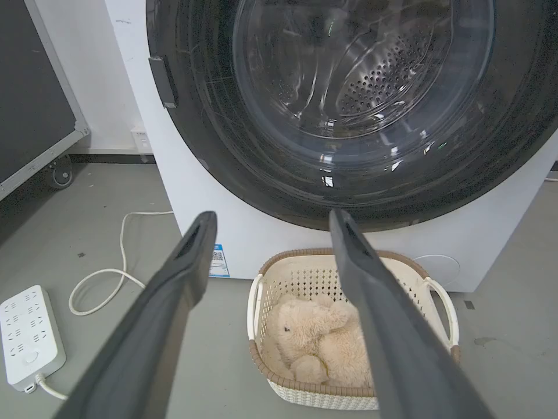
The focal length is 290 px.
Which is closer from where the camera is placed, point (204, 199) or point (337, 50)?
point (337, 50)

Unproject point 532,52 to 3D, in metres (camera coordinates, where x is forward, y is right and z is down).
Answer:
(0.280, 0.267, -0.166)

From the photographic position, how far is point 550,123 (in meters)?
0.30

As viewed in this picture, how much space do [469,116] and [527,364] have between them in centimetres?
48.3

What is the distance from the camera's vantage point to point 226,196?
0.50 metres

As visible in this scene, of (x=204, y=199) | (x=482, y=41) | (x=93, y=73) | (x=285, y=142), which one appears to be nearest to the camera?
(x=482, y=41)

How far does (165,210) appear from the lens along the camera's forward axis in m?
0.91

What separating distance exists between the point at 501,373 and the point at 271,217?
1.636ft

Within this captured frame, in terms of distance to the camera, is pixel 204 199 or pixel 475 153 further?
pixel 204 199

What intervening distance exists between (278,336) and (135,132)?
3.086 feet

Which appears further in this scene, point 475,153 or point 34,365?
point 34,365

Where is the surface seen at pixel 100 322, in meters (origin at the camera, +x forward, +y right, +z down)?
(0.621, -0.388, 0.247)

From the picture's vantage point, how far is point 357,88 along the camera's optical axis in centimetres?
39.3

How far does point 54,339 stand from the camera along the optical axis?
1.867ft

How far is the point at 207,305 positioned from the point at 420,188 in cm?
49.0

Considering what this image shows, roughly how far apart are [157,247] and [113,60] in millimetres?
640

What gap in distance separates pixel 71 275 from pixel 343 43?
82.0cm

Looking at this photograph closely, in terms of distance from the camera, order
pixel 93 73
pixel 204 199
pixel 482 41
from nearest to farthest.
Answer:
pixel 482 41, pixel 204 199, pixel 93 73

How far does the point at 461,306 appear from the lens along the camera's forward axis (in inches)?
23.60

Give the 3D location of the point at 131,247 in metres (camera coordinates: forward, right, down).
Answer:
(0.795, -0.409, 0.106)

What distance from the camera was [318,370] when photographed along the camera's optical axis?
0.43m

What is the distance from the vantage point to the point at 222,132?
39.3 cm

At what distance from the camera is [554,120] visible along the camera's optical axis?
0.985 feet
